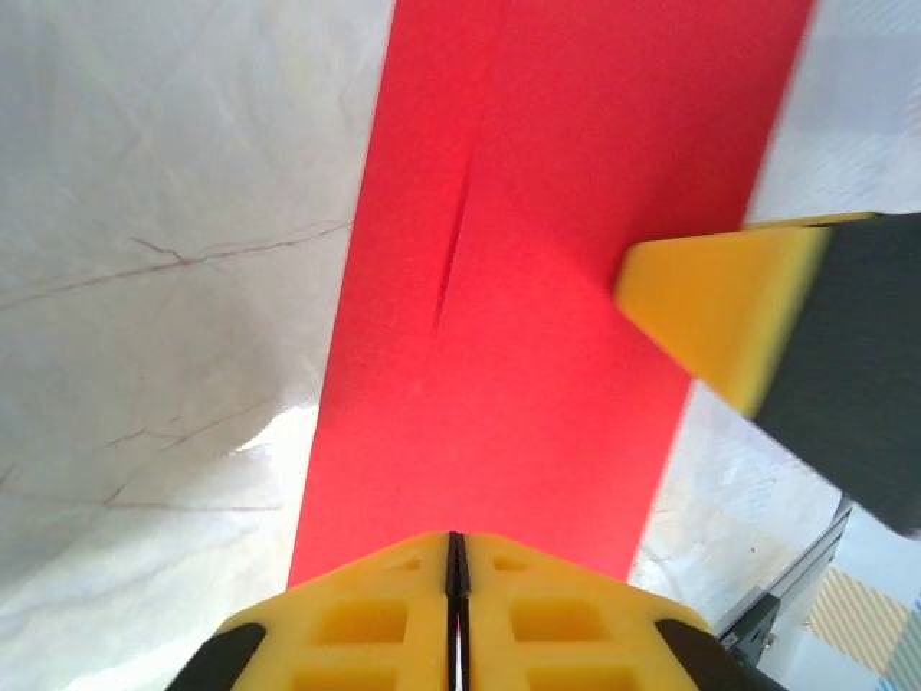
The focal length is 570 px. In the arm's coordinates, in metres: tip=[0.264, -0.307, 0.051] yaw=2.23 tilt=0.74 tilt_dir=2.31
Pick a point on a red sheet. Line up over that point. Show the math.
Red sheet: at (554, 133)
Where the gripper would land: (343, 471)
Gap right in the image ≈ 0.052 m
Gap up in the image ≈ 0.064 m
Image right, in the arm's axes = (cos(yaw), sin(yaw)) = (cos(2.23), sin(2.23)) = (-0.612, 0.790)
Image up, in the arm's axes = (-sin(yaw), cos(yaw)) = (-0.790, -0.612)
Move = gap right × image right + gap up × image up = 0.052 × (-0.612, 0.790) + 0.064 × (-0.790, -0.612) = (-0.082, 0.002) m
Goal = tip + move = (0.264, -0.307) + (-0.082, 0.002) = (0.182, -0.305) m
Length of the move = √((-0.082)² + 0.002²) = 0.082 m
Lined up before moving (within 0.02 m)? 0.082 ≥ 0.02, so no
